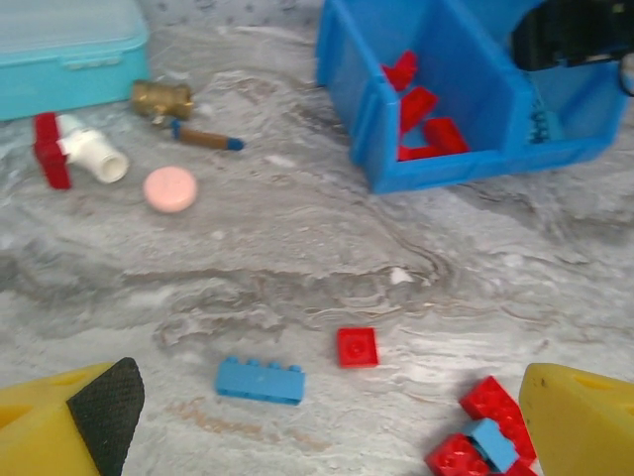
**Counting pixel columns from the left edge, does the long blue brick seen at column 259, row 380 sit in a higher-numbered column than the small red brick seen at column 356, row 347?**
No

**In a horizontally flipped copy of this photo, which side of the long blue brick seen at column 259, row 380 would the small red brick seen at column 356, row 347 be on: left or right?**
Left

